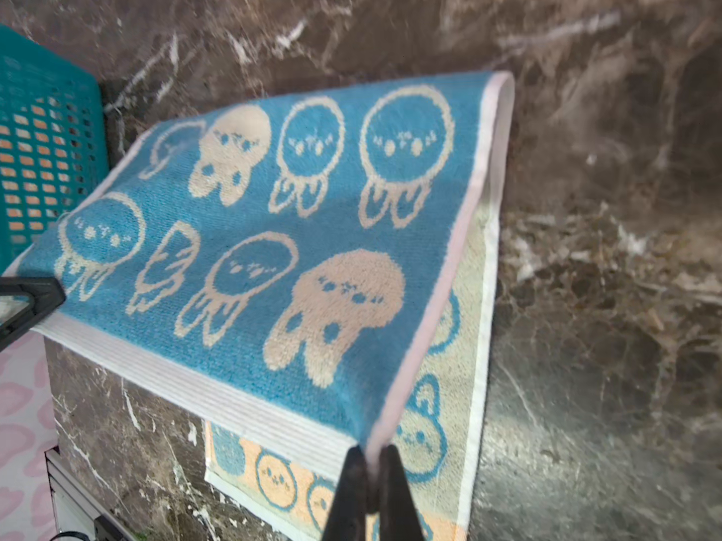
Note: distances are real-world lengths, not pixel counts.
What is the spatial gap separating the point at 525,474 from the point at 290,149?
0.21 metres

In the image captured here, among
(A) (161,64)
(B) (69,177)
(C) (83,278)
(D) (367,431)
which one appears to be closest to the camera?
(D) (367,431)

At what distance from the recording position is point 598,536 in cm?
15.9

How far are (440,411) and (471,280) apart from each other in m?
0.07

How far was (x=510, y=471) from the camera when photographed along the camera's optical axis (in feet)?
0.59

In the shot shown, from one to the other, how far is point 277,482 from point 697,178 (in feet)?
1.06

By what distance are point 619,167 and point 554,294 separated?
5.7 centimetres

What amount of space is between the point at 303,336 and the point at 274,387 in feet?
0.06

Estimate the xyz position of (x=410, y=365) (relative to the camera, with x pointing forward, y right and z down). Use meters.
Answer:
(0.103, 0.015, 0.028)

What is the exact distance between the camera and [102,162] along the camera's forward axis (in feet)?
1.19

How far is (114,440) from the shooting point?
463 mm

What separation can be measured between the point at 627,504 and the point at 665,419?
0.04 m

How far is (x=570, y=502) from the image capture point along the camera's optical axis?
0.16 meters

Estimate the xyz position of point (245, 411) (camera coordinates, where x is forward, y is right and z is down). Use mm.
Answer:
(123, -42, 48)

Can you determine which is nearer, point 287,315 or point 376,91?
point 287,315

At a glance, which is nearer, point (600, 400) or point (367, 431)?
point (367, 431)

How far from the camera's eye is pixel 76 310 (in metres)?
0.20

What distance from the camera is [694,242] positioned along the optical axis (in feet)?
0.42

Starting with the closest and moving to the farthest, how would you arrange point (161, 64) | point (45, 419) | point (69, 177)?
point (161, 64) → point (69, 177) → point (45, 419)

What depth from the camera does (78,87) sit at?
1.115ft

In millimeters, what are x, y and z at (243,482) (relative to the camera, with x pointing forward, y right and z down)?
(309, -108, 183)

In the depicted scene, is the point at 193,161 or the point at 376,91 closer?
the point at 376,91

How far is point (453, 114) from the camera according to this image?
15.1 centimetres
